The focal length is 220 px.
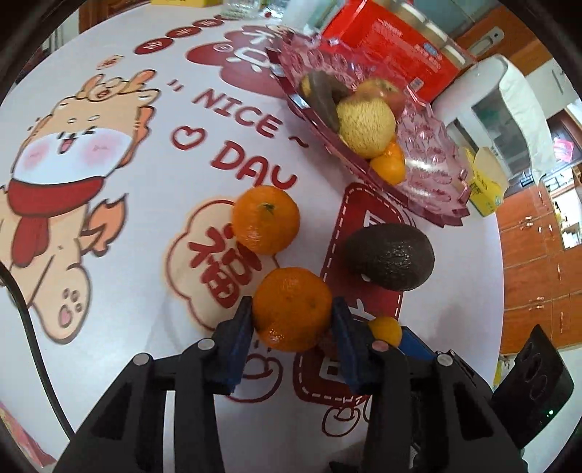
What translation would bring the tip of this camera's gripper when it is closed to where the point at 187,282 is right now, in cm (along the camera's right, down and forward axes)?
(-6.6, -1.2, 0.3)

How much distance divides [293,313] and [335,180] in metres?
0.146

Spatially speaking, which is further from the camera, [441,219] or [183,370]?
[441,219]

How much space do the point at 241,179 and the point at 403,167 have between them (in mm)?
149

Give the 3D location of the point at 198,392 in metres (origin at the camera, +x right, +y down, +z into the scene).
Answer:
(-0.027, 0.043, 0.053)

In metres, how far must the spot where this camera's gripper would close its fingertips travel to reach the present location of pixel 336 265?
0.065

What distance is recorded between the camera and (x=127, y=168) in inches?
5.21

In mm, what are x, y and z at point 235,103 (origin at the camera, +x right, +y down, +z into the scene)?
(-55, -144, 186)

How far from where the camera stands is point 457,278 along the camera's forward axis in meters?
0.257

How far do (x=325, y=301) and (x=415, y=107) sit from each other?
0.322 meters

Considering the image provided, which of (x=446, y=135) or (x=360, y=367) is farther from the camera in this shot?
(x=446, y=135)

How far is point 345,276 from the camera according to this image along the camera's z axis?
0.592ft

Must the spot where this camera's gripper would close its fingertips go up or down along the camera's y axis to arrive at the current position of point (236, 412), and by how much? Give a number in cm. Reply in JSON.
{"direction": "down", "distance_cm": 7.9}

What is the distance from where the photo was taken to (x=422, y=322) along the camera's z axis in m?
0.206

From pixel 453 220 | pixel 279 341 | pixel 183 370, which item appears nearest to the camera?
pixel 183 370

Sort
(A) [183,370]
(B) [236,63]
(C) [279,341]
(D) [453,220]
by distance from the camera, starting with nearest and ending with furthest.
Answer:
(A) [183,370], (C) [279,341], (D) [453,220], (B) [236,63]

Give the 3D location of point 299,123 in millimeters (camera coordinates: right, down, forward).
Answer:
(10, -129, 209)

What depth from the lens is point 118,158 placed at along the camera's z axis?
130 millimetres

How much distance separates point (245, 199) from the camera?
13.2 cm

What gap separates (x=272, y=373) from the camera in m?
0.138

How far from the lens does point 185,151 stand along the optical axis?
0.155 m

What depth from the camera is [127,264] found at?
0.392ft

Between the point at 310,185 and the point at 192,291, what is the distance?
130 mm

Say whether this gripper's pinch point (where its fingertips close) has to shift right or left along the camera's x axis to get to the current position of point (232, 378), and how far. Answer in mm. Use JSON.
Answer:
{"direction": "left", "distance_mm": 20}

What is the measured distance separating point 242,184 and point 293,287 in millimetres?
99

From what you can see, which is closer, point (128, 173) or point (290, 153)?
point (128, 173)

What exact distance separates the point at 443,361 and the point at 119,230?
0.193m
